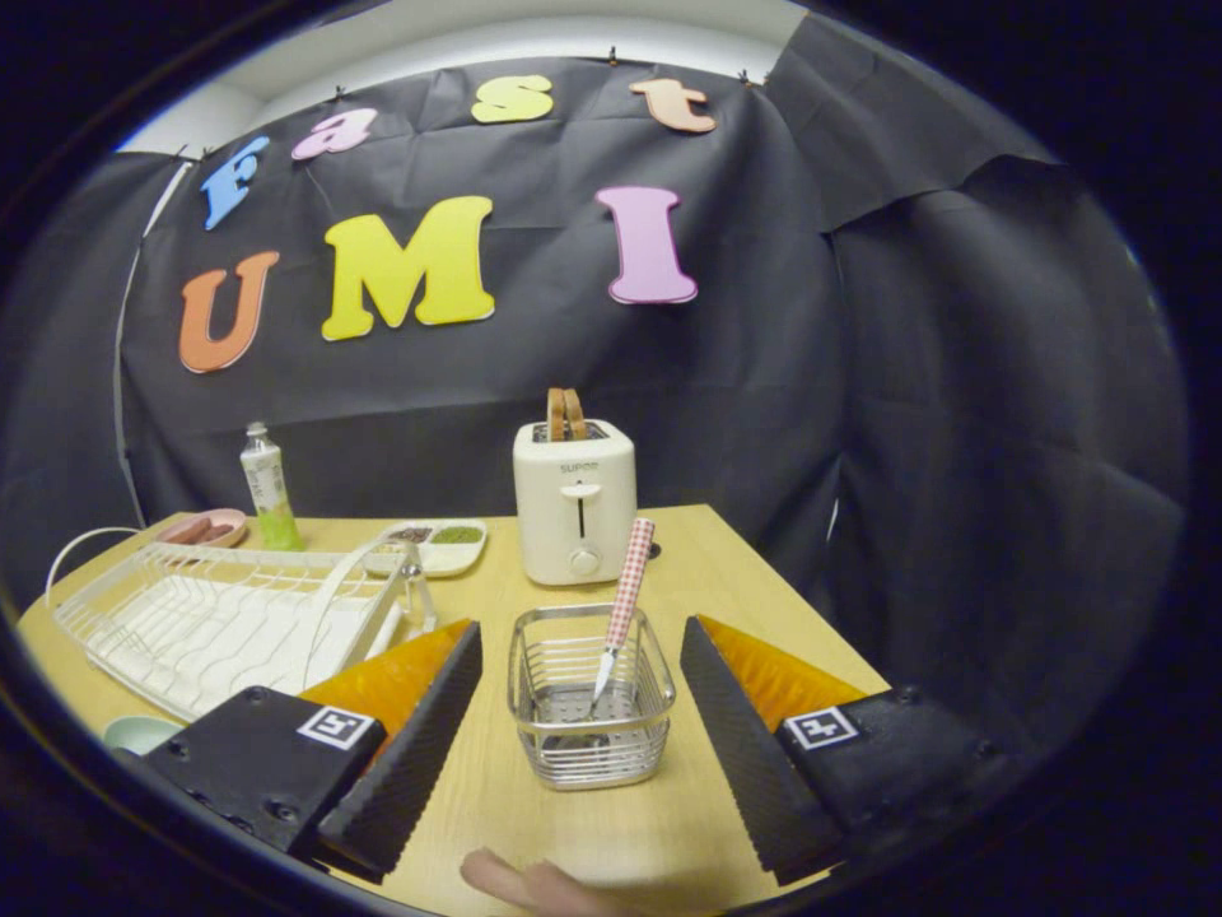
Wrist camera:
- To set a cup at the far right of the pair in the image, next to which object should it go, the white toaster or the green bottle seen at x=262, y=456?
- the white toaster
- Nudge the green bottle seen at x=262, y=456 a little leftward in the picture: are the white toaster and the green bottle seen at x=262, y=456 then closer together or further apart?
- further apart
